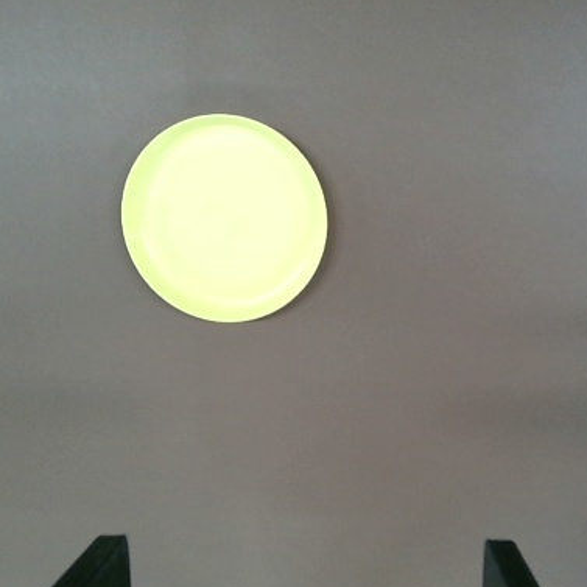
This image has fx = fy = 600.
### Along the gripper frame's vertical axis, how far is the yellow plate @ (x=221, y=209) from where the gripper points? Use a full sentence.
The gripper's vertical error to the yellow plate @ (x=221, y=209), expressed in its own frame, is 13.0 cm up.

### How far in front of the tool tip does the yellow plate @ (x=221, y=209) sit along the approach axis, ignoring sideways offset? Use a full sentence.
Ignoring sideways offset, the yellow plate @ (x=221, y=209) is ahead of the fingertips along the tool axis by 40.9 cm.

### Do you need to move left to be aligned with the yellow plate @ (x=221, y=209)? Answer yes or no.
yes

